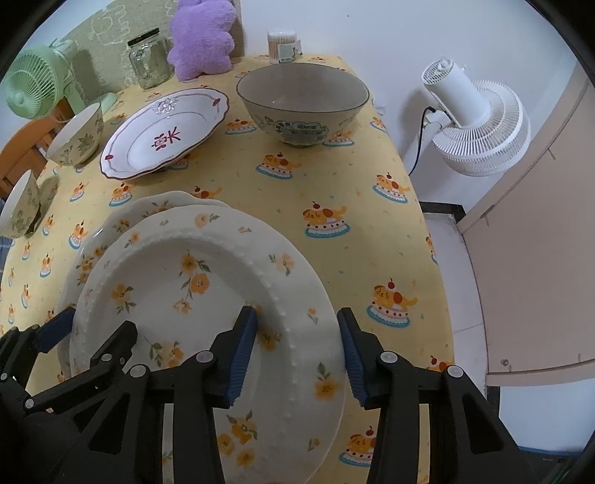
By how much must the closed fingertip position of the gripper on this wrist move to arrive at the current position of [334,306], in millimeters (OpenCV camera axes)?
(27, 1, 34)

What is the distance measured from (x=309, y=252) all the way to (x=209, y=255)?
0.257 ft

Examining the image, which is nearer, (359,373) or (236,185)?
(359,373)

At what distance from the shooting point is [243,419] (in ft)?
0.355

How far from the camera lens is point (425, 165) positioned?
0.764 m

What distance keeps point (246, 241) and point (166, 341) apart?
0.305ft

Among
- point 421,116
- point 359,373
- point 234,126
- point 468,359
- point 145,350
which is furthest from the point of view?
point 468,359

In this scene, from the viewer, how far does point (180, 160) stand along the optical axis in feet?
0.723

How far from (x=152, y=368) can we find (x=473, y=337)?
48.85 inches

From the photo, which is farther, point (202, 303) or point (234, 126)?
point (234, 126)

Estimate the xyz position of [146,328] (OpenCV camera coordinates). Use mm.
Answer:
(-109, 53, 135)

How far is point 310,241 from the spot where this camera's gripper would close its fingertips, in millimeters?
72

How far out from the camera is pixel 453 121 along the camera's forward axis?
361mm

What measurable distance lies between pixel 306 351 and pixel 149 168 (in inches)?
8.22

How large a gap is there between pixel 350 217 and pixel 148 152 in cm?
25.2

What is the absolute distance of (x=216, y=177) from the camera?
8.22 inches

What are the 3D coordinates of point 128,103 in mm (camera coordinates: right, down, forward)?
(-350, -318, 302)

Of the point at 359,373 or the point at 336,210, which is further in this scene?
the point at 336,210

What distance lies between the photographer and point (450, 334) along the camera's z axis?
15.4cm

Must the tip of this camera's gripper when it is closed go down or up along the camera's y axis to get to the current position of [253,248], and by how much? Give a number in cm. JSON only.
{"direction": "up", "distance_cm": 4.0}

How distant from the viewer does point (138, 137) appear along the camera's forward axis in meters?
0.232

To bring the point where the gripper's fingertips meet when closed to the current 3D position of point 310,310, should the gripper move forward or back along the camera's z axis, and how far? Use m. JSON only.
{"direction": "back", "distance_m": 0.021}

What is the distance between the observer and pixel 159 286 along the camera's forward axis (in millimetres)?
142

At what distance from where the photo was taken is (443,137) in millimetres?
411

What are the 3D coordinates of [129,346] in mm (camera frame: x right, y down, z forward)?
(-110, 60, 113)

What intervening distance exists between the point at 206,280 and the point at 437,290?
183 mm

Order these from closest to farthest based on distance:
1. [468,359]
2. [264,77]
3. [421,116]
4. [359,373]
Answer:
[359,373] < [264,77] < [421,116] < [468,359]
